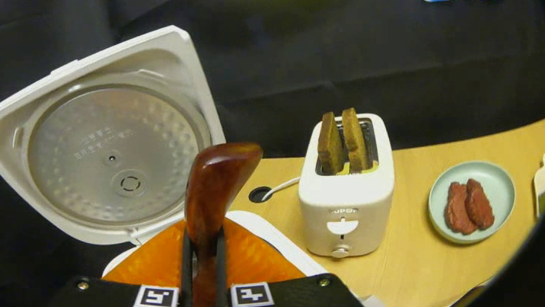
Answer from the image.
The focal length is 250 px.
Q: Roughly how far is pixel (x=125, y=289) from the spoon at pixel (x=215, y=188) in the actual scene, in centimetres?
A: Approximately 6.0 centimetres.
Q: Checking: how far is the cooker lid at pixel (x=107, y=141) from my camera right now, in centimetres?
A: Approximately 18.2 centimetres.
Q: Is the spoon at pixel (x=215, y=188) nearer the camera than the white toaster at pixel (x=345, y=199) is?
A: Yes.
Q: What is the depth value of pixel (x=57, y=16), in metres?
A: Approximately 0.453 metres.
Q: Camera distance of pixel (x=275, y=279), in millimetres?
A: Approximately 92 millimetres.
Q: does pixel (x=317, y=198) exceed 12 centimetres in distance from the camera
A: Yes.
